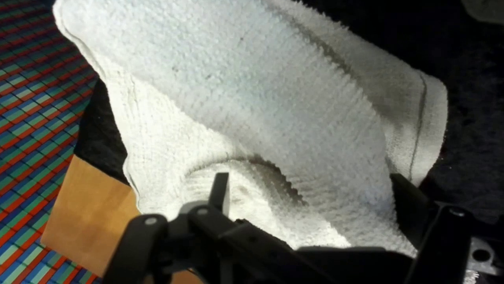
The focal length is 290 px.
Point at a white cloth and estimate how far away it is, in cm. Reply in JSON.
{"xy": [255, 90], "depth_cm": 14.0}
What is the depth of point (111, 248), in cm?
40.2
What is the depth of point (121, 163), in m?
0.27
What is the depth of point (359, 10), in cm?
15.2
